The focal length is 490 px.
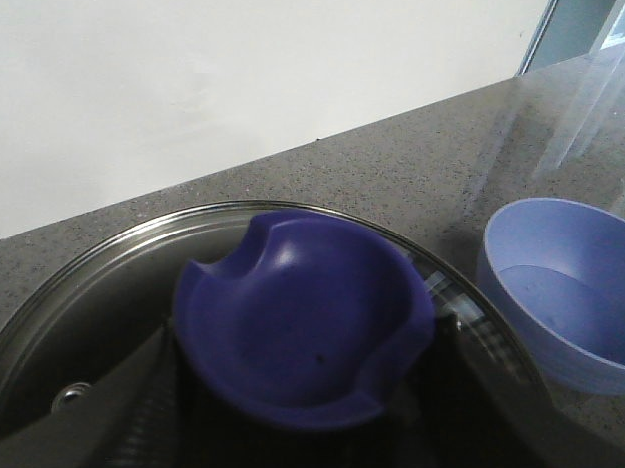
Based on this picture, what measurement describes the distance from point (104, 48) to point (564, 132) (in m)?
0.527

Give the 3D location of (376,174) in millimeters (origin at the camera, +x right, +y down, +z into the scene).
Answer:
(64, -59, 484)

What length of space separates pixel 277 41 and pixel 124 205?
0.599 feet

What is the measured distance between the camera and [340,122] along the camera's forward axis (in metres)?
0.521

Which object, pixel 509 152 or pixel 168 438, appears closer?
pixel 168 438

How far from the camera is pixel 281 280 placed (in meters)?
0.129

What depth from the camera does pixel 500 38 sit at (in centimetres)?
61.0

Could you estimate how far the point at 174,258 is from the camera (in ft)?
0.622

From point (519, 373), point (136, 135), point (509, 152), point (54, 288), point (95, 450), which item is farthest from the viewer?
point (509, 152)

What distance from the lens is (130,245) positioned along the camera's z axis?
0.185m

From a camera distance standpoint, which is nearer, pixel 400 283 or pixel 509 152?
pixel 400 283

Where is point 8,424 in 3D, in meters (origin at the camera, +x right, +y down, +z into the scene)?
(-0.045, 0.028, 0.075)

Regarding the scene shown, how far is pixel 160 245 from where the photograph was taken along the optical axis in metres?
0.189

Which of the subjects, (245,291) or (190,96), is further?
(190,96)

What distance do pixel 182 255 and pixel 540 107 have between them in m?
0.594

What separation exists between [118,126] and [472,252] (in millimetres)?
300

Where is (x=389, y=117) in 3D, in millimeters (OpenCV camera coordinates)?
(90, -136, 568)

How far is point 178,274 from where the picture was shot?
18.7 centimetres

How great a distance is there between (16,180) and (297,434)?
0.990 feet

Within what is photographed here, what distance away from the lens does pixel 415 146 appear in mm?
529

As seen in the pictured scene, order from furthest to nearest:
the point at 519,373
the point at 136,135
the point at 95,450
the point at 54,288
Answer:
the point at 136,135 > the point at 54,288 > the point at 519,373 > the point at 95,450

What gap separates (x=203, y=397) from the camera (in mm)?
109

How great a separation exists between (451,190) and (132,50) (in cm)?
31.1
